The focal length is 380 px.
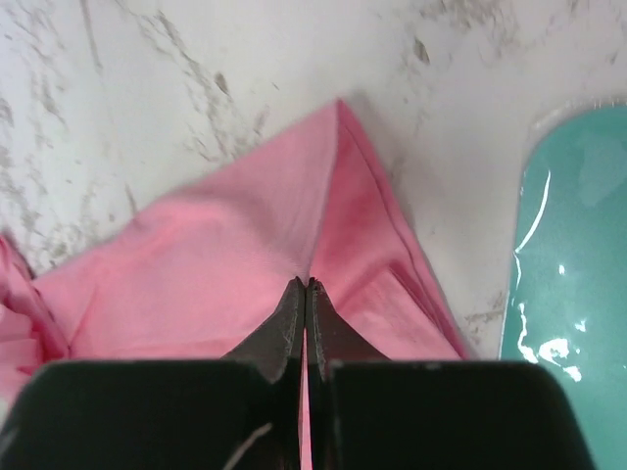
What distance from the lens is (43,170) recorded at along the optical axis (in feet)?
1.153

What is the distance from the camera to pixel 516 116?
0.604ft

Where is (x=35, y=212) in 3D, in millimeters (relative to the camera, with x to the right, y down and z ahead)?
(-268, -22, 368)

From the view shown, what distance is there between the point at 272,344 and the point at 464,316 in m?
0.157

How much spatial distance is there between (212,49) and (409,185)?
15.8cm

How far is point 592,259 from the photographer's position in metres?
0.180

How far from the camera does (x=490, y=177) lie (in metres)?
0.194

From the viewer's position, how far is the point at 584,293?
7.23 inches

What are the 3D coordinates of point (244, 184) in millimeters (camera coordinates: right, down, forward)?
(-45, -34, 257)

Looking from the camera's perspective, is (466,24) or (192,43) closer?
(466,24)

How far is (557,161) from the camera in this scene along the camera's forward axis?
17.9cm

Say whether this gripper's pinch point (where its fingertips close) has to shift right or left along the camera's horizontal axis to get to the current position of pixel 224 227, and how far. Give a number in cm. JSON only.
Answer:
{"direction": "left", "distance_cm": 5.8}

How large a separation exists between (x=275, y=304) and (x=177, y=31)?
7.81 inches

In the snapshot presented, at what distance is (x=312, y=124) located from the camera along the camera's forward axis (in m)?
0.229

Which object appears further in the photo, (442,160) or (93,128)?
(93,128)

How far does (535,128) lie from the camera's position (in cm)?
18.2

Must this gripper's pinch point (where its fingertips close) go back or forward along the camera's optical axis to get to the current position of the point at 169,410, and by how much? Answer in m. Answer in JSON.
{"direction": "back", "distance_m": 0.118}

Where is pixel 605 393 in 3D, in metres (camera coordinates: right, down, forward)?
(0.145, 0.078, 0.187)

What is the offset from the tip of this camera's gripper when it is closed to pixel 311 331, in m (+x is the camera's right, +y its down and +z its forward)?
(0.002, 0.003, -0.054)

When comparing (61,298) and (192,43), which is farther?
(61,298)

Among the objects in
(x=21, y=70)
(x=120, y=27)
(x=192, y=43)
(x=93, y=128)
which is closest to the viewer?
(x=192, y=43)

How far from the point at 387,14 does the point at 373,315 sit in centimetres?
16.7

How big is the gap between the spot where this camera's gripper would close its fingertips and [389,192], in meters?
0.092

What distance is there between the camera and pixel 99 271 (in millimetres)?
334

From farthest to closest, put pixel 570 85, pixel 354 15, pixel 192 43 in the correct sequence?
pixel 192 43, pixel 354 15, pixel 570 85

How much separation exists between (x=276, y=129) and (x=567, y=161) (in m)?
0.158

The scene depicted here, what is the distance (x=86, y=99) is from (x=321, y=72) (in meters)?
0.210
